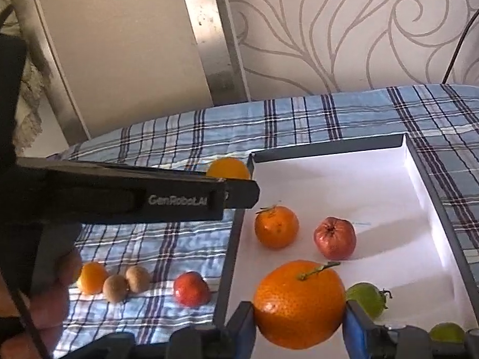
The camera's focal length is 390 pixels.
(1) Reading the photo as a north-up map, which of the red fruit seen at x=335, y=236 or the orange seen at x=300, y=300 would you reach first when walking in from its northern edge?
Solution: the red fruit
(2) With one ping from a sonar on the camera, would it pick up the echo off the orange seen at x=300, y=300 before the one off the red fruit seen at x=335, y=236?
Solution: yes
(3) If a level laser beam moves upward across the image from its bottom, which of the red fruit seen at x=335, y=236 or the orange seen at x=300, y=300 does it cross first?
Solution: the orange
